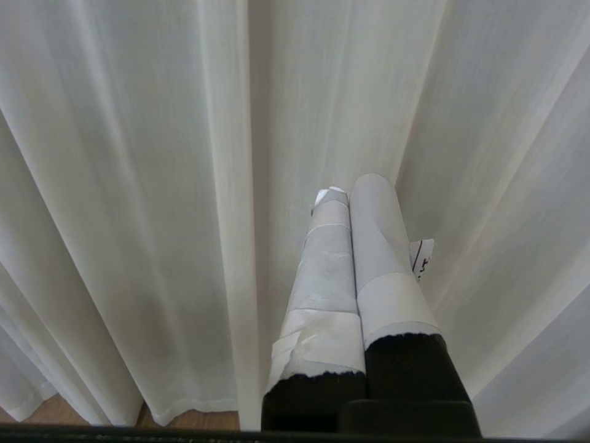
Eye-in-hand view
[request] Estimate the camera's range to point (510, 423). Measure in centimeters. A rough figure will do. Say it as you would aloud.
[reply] seventy-three centimetres
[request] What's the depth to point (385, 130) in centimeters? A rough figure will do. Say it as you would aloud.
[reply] forty-one centimetres
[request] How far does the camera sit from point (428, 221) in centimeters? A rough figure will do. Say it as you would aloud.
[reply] forty-nine centimetres
